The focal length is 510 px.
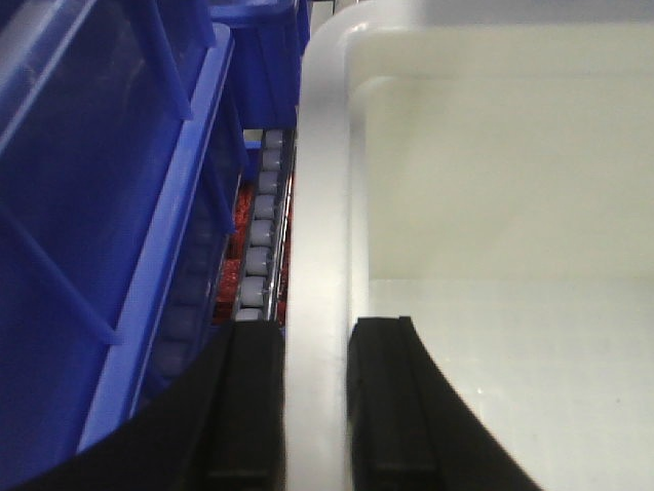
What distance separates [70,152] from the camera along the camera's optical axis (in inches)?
9.34

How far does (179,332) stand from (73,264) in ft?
0.540

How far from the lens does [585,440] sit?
305mm

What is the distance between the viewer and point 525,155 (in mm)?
228

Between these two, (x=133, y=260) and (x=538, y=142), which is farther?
(x=133, y=260)

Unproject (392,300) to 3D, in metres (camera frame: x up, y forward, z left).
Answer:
(-0.037, 0.346, -0.044)

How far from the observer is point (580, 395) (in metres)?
0.315

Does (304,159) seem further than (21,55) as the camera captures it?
No

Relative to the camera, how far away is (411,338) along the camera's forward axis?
0.105 m

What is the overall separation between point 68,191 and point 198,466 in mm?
203

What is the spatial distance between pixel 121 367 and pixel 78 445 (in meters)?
0.042

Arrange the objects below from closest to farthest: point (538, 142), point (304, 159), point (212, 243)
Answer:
point (304, 159)
point (538, 142)
point (212, 243)

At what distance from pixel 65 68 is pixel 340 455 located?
210mm

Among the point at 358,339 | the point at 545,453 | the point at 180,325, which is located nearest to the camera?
the point at 358,339

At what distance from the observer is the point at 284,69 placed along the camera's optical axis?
0.553 m

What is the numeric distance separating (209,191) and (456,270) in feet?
0.747

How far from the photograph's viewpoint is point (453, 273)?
33.8 cm

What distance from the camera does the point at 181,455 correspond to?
70mm

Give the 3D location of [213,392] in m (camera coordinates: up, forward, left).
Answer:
(-0.025, 0.087, 0.019)

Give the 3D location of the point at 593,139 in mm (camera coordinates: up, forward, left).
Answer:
(46, 223, -115)

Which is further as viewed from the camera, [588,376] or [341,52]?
[588,376]

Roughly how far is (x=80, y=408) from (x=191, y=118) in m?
0.219

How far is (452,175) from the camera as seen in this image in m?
0.238
